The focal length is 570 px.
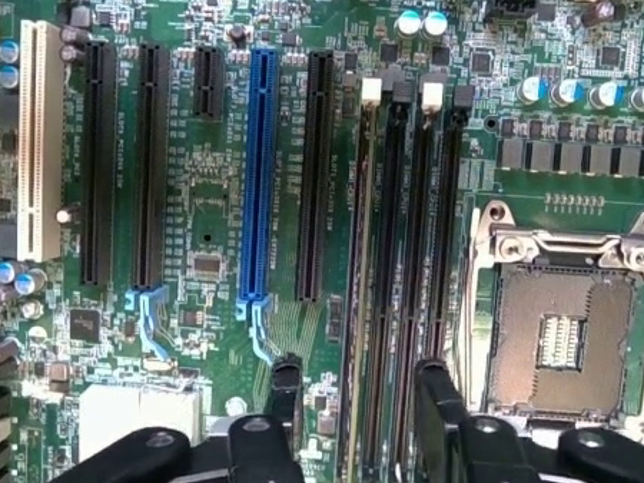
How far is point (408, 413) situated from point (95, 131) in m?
0.157

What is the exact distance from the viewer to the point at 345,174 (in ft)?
0.683

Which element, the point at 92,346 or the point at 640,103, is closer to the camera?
the point at 640,103

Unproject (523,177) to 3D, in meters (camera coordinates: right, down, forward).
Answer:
(0.074, -0.024, 0.206)

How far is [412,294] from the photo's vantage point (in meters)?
0.210

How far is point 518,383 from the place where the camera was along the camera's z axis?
21.4 cm

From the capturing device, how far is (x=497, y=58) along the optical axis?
0.661 feet

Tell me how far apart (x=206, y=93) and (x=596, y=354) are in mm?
172

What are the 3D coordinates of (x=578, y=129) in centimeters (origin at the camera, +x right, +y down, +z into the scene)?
(9.3, -4.1, 20.3)

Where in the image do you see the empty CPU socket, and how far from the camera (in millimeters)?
(567, 326), 211 millimeters

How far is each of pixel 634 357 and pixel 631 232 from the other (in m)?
0.047

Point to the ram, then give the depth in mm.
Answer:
[359,300], 212 mm

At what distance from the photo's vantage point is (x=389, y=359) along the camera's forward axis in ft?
0.705

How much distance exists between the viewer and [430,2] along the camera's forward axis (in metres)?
0.200

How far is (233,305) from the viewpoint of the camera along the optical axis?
217mm

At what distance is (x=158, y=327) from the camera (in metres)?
0.219
